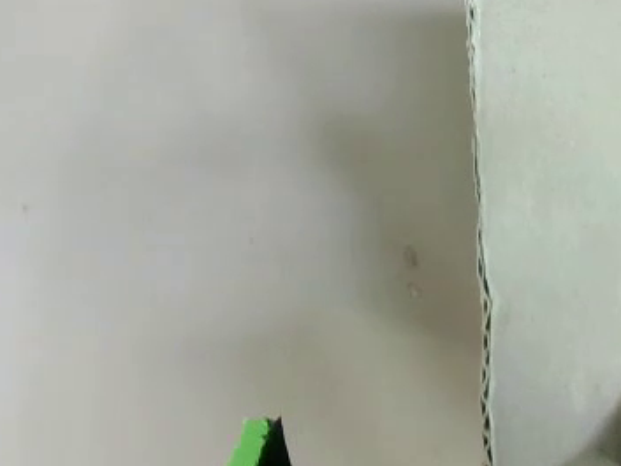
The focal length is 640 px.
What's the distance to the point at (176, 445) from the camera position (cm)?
About 29.5 centimeters
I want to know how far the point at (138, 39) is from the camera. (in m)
About 0.294 meters
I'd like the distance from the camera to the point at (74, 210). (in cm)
About 29.8 centimeters
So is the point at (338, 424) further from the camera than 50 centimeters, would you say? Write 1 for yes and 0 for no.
0
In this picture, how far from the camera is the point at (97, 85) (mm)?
About 296 millimeters
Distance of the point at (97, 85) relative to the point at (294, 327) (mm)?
About 150 millimeters
